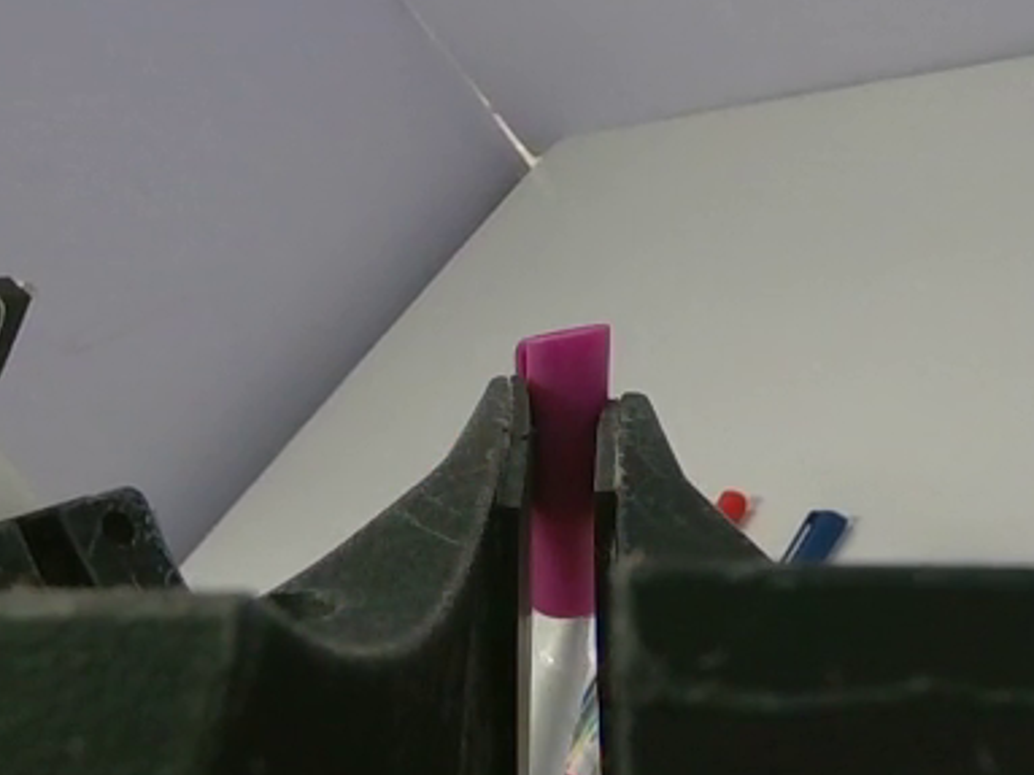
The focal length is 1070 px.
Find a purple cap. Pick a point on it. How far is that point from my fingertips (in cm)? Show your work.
Where the fingertips would meet: at (603, 404), depth ~ 14.9 cm
Purple cap: at (565, 365), depth ~ 14.3 cm
Forward = object depth - fingertip depth = 14.3 - 14.9 = -0.6 cm
Right of the fingertips ~ -0.5 cm
Down from the fingertips ~ -0.6 cm
Straight-line distance = sqrt(forward**2 + right**2 + down**2) = sqrt((-0.6)**2 + (-0.5)**2 + (-0.6)**2) = 1.0 cm
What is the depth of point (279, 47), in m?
0.83
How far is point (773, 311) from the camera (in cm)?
56.8
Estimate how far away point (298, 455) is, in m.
0.75
